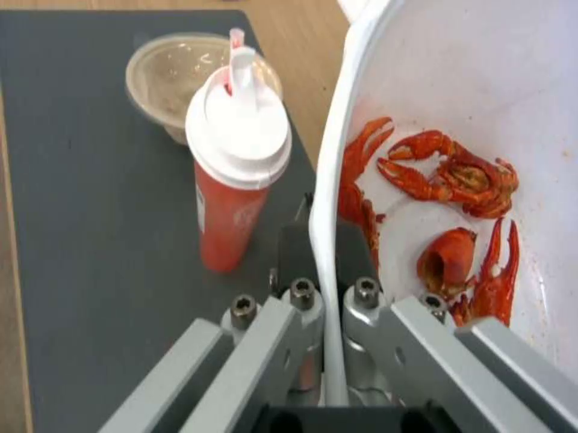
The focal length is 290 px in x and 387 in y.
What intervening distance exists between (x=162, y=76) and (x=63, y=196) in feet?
0.57

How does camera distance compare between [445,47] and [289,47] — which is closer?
[445,47]

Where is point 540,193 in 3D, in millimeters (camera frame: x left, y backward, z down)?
(-164, -189, -12)

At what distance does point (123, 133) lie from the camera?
414mm

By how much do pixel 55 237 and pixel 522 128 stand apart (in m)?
0.46

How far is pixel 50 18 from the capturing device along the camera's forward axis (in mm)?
445

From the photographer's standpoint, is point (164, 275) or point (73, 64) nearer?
point (164, 275)

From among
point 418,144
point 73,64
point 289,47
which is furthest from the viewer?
point 289,47

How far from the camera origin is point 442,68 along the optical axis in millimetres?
164

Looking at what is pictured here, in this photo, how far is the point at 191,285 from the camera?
36.7 cm

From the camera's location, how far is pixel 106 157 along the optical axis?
1.292ft

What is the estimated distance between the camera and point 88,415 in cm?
29.0

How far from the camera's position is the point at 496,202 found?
0.633 ft

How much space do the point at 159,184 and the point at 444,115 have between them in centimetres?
35.6

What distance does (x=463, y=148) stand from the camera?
189mm

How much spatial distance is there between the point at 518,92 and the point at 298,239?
15.8 cm

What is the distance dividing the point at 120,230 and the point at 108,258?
3.0 centimetres

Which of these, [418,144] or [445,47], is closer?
[445,47]

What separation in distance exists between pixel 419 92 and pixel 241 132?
132 mm

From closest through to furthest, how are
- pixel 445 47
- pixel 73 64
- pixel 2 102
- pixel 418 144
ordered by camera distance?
pixel 445 47 → pixel 418 144 → pixel 2 102 → pixel 73 64

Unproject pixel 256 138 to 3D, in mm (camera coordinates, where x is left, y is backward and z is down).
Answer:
(27, -237, -48)

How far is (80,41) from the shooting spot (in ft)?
1.47

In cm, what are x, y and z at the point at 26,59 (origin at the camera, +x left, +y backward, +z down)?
(37.2, -40.9, -16.8)
